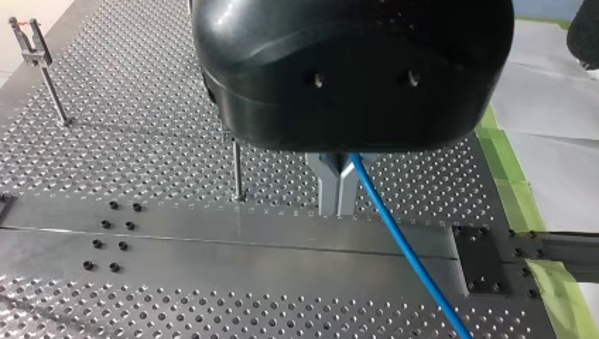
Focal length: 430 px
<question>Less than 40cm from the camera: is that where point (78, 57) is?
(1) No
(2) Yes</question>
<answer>1</answer>
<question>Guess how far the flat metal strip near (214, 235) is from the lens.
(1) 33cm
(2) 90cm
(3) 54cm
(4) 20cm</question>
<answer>3</answer>
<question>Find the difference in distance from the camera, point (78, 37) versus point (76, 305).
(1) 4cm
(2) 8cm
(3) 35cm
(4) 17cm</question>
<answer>3</answer>
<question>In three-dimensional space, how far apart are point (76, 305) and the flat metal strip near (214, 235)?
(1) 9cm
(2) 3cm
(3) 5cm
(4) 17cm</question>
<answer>4</answer>
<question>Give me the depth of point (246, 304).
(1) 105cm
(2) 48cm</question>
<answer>2</answer>
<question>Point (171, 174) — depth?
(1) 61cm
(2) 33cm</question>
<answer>1</answer>
